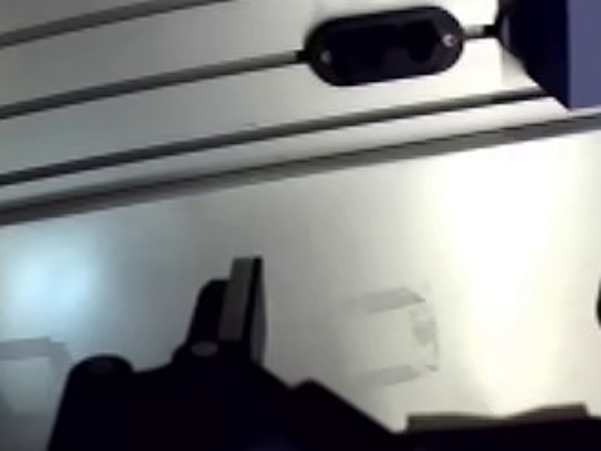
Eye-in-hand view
Please tell me the depth of the blue cube at [594, 33] as seen from the camera. Use centimetres. Digits only.
Answer:
39.0
Tell me how far into the scene the smooth unslotted strip at [327, 241] sits, measured from the camera. Use centimetres. Digits only.
Answer:
51.2
When you look at this picture and think about how far things are from the camera, which would you say is nearer, the point at [523, 336] or the point at [421, 167]?
Answer:
point at [421, 167]
From where the camera is, is the point at [198, 203] the more distant one compared to the point at [589, 314]?
Answer:
no
Looking at this photo, what's the depth of the point at [393, 221]? Use centimetres. Digits only.
Answer:
50.8
